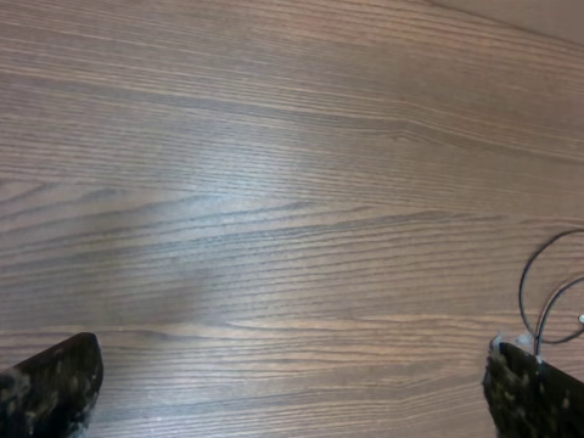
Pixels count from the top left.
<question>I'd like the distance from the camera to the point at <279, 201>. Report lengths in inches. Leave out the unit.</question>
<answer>15.8</answer>
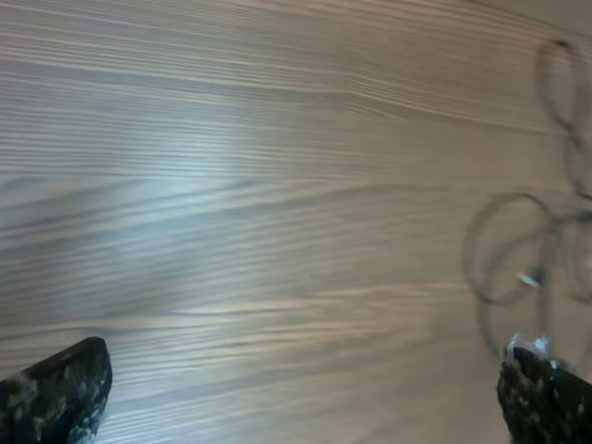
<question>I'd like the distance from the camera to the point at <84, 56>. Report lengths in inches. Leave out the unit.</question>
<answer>13.6</answer>
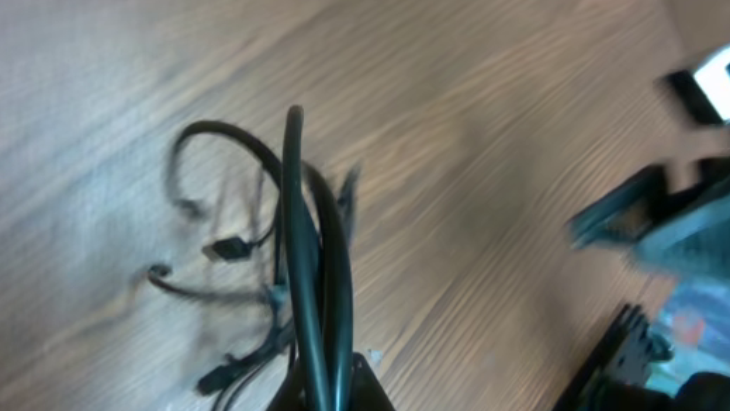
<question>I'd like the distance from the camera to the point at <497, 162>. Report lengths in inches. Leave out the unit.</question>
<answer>20.0</answer>
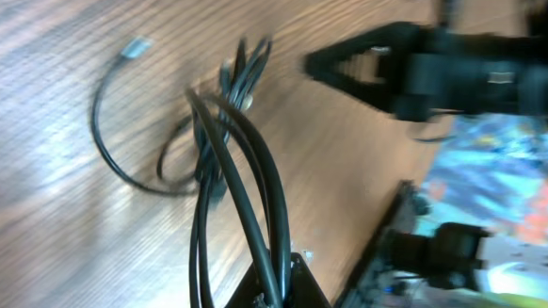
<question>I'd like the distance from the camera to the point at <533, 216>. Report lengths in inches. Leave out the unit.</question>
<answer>36.4</answer>
